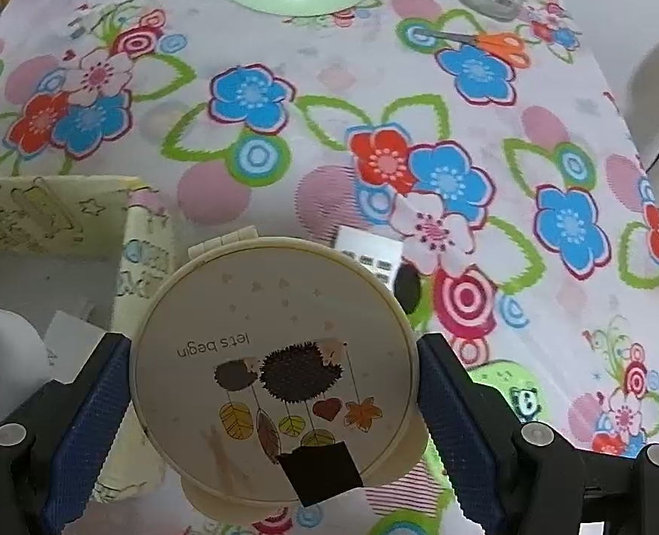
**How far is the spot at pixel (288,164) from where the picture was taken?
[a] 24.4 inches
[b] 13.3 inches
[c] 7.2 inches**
[b] 13.3 inches

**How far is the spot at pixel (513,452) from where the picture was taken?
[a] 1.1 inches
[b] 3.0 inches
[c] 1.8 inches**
[b] 3.0 inches

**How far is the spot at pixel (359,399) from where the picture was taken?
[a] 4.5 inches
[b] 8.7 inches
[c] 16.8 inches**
[a] 4.5 inches

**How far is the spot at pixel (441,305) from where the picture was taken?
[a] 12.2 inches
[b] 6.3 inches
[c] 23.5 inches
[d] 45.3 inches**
[a] 12.2 inches

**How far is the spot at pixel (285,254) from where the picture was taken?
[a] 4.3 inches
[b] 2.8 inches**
[a] 4.3 inches

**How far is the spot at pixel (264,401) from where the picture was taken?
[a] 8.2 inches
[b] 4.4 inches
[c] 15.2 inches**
[b] 4.4 inches

